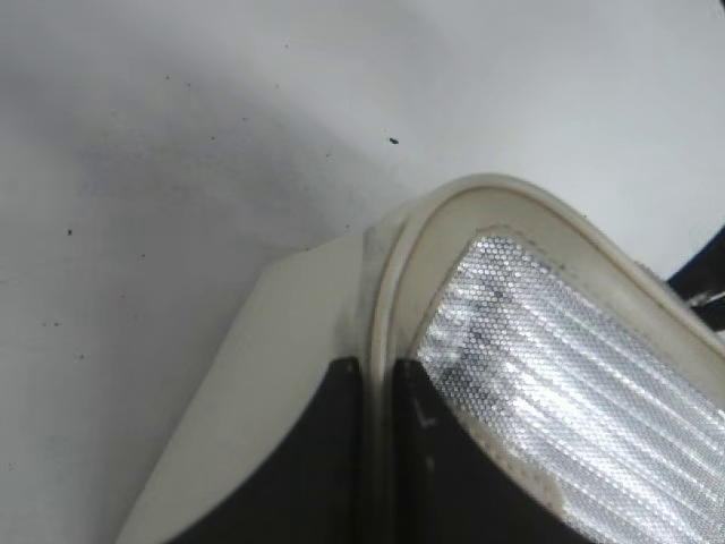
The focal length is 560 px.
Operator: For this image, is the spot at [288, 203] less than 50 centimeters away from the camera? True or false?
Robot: True.
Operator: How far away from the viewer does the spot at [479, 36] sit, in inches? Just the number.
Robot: 11
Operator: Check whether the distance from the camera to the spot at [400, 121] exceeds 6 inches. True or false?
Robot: True.
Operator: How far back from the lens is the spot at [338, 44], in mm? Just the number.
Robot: 259
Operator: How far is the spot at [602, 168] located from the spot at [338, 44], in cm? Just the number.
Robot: 16
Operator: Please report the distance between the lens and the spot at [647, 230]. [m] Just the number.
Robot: 0.32
